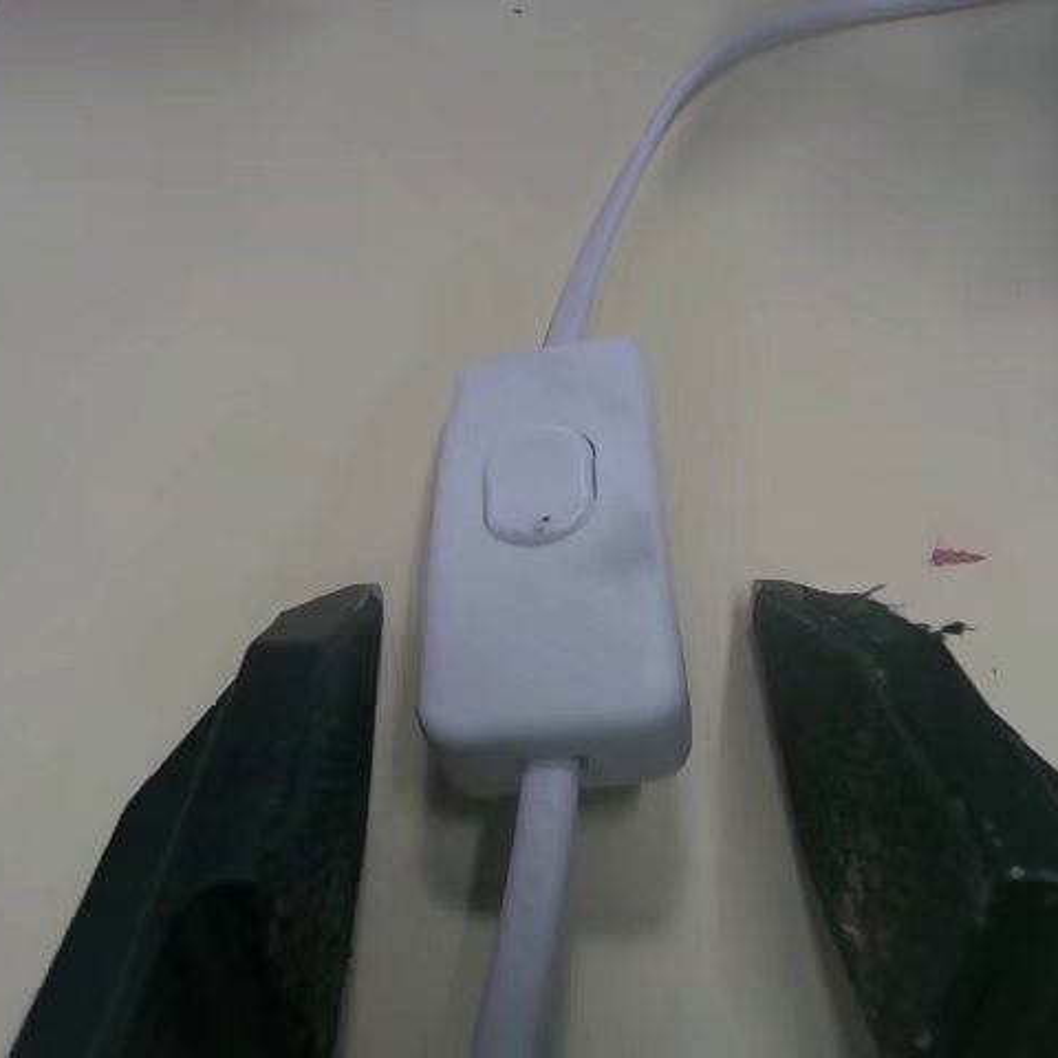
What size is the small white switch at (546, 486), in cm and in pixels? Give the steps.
True span ≈ 1.2 cm
Endpoints: (483, 486), (594, 486)
Apparent span = 594 - 483 = 111 px
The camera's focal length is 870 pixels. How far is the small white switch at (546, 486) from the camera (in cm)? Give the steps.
Distance = focal length · true span / apparent span = 870 · 1.2 / 111 = 9.4 cm
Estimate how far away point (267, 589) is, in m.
0.113
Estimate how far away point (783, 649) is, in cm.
9.5
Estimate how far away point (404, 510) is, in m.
0.120
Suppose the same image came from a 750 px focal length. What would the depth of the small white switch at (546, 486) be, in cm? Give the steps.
Distance = focal length · true span / apparent span = 750 · 1.2 / 111 = 8.1 cm
